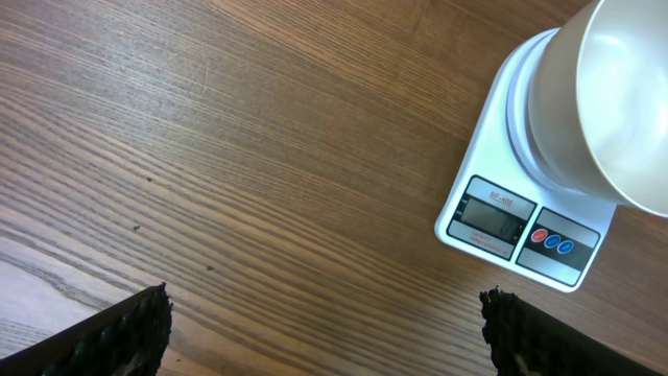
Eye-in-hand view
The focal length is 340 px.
Prompt: I'd like the distance from the camera to pixel (287, 112).
Response: From the viewpoint of this photo, pixel (287, 112) is 27.2 cm away.

Prompt: I'd like the distance from the camera to pixel (443, 163).
Response: From the viewpoint of this photo, pixel (443, 163) is 29.7 cm away.

Prompt: I'd like the distance from the camera to pixel (263, 208).
Response: From the viewpoint of this photo, pixel (263, 208) is 27.1 cm away.

Prompt: I'd like the distance from the camera to pixel (398, 306).
Response: From the viewpoint of this photo, pixel (398, 306) is 29.3 cm away.

Prompt: I'd like the distance from the camera to pixel (201, 284).
Response: From the viewpoint of this photo, pixel (201, 284) is 26.4 cm away.

Prompt: I'd like the distance from the camera to pixel (334, 158).
Response: From the viewpoint of this photo, pixel (334, 158) is 28.0 cm away.

